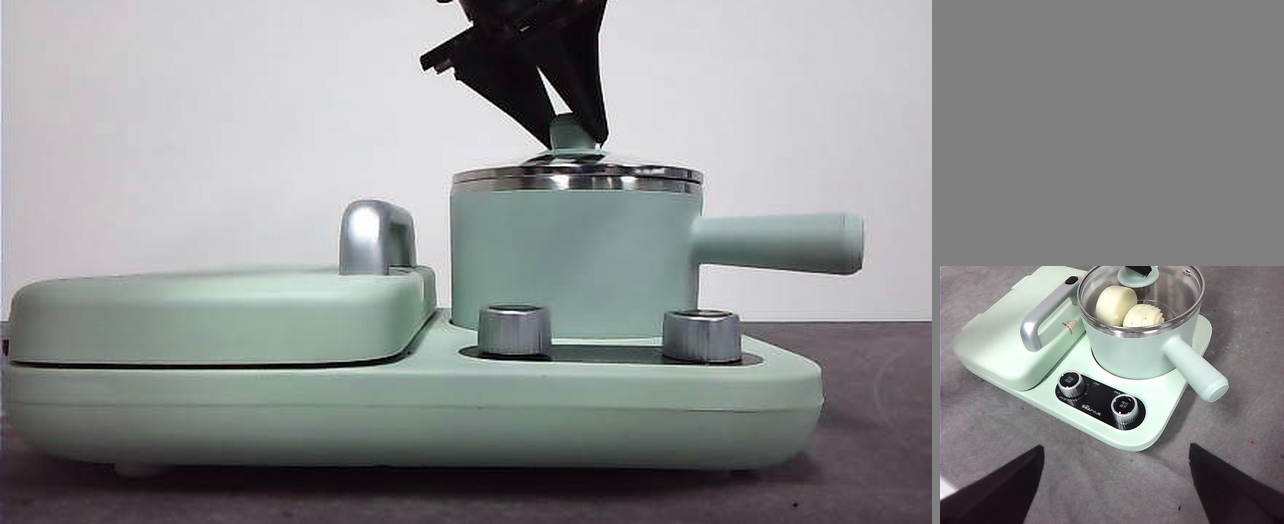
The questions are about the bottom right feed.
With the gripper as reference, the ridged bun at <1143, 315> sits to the right.
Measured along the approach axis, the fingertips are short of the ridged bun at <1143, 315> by 21.7cm.
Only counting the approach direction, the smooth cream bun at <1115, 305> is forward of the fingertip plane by 23.7cm.
